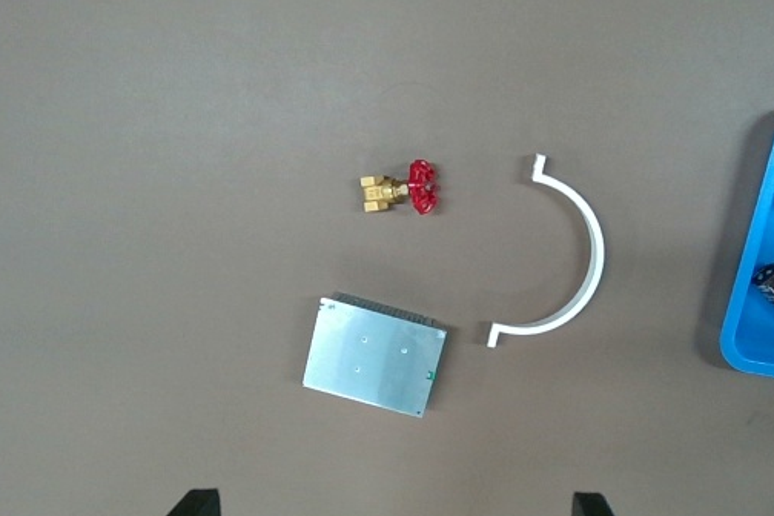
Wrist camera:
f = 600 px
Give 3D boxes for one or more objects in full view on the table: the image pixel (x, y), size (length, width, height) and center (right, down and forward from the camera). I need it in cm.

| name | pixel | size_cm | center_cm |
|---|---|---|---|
| brass valve with red handle | [380, 192] | [7.1, 4.9, 4.6] | [1.1, -6.9, 58.8] |

